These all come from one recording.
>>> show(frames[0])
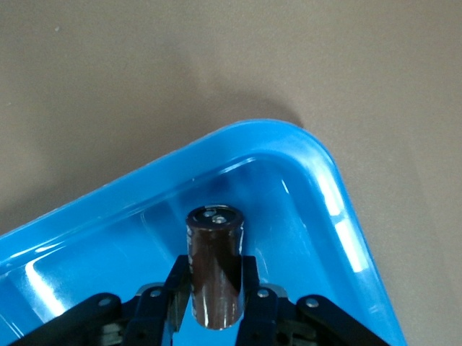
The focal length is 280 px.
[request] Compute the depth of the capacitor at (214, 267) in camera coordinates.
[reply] 13.8 centimetres
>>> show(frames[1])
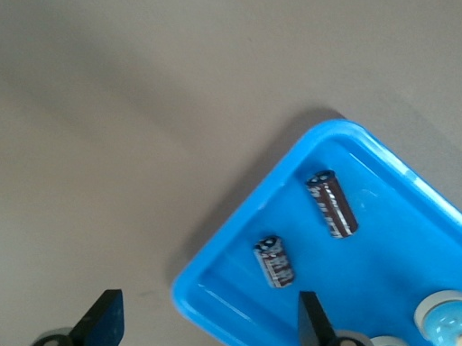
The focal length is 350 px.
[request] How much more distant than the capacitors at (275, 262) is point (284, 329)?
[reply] 5.9 centimetres
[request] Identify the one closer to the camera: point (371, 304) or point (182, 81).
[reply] Point (182, 81)
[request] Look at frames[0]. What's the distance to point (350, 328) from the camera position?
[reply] 9.5 centimetres
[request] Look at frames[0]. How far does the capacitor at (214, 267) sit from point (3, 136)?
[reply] 14.0 centimetres
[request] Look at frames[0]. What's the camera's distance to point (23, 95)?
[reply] 14.9 centimetres
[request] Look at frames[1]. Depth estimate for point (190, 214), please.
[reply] 36.6 centimetres
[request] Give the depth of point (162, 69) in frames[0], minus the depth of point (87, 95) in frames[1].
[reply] -19.4 centimetres
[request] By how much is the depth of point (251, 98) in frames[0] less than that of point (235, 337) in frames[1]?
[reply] 23.4 centimetres
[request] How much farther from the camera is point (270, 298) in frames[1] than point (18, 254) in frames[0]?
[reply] 25.0 centimetres
